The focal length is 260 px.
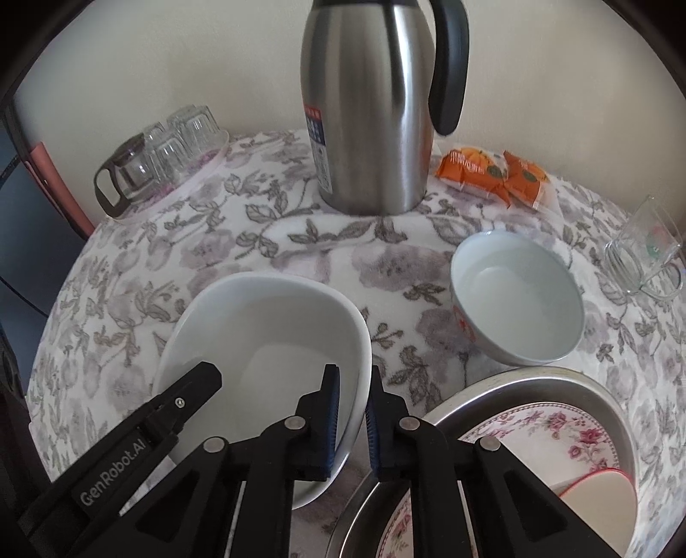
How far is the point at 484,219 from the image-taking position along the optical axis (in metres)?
0.24

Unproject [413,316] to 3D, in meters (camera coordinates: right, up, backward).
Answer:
(0.052, -0.011, -0.204)

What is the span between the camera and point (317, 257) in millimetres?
225

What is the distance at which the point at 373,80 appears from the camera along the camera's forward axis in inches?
5.69

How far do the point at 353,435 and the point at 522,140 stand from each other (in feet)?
1.57

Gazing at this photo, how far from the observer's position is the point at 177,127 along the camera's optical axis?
283 millimetres

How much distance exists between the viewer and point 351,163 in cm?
21.0

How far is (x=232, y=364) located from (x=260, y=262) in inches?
4.29

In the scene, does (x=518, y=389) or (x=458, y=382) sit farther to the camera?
(x=458, y=382)

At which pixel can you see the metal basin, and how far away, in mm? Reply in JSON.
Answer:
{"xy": [535, 384], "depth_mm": 122}

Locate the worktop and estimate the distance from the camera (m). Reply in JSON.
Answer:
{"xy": [299, 244], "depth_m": 0.244}

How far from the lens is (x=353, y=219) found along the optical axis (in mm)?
251

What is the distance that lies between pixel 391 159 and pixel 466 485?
232 millimetres

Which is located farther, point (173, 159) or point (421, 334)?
point (173, 159)

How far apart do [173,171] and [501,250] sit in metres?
0.45

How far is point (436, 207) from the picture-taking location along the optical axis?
0.26m

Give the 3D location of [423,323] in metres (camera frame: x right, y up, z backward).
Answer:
(0.059, -0.016, -0.201)

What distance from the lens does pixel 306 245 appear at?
24.2cm

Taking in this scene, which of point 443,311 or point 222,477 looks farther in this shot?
point 443,311
